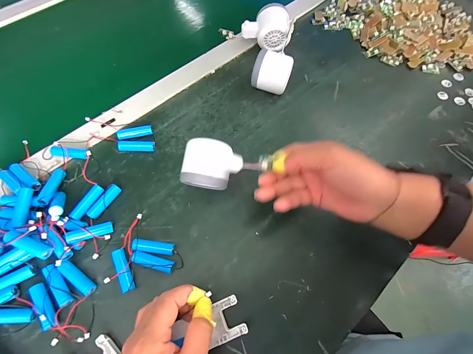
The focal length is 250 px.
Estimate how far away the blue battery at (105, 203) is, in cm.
33.0
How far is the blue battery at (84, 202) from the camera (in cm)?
32.7
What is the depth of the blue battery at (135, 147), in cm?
36.5
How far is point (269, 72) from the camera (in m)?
0.376
